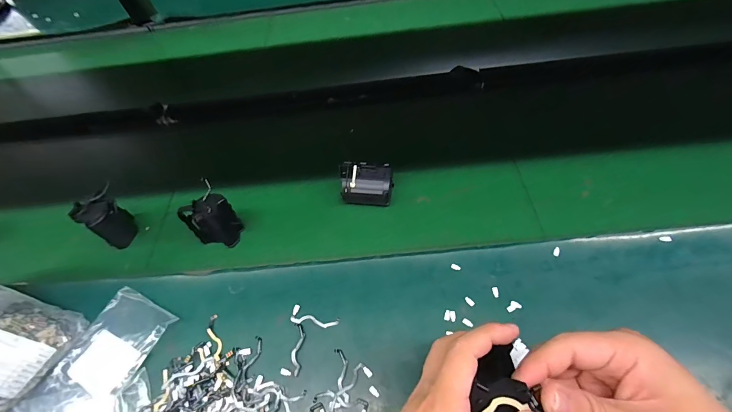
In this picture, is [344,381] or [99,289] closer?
[344,381]

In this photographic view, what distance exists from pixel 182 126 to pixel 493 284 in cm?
65.6

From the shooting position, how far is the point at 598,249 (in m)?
0.368

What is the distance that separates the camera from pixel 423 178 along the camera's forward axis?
1.523 ft

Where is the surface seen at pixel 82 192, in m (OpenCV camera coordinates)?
(-0.515, -0.025, 0.598)

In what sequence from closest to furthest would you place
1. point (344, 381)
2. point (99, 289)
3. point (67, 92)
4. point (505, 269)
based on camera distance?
point (344, 381), point (505, 269), point (99, 289), point (67, 92)

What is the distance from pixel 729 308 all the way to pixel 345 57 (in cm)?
75.3

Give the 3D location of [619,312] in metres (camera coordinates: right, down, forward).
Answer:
(0.265, 0.111, 0.343)

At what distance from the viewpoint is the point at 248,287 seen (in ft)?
1.268

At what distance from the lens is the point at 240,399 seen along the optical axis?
320mm

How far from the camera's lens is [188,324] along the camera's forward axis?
36.5cm

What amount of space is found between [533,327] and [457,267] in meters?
0.095

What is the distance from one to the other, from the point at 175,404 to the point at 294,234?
8.23 inches

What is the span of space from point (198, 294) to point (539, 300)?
1.258ft

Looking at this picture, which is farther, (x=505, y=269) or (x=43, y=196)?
(x=43, y=196)

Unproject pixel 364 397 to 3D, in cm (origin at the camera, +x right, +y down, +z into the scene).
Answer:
(-0.1, 18.4, 31.7)

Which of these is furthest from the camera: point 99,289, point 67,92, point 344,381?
point 67,92

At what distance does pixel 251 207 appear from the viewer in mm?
453

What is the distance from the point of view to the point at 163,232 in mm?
452

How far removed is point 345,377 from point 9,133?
0.704 metres

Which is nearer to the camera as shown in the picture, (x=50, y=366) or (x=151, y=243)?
(x=50, y=366)

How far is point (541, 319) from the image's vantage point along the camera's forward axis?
345 millimetres

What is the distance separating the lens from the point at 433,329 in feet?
1.137
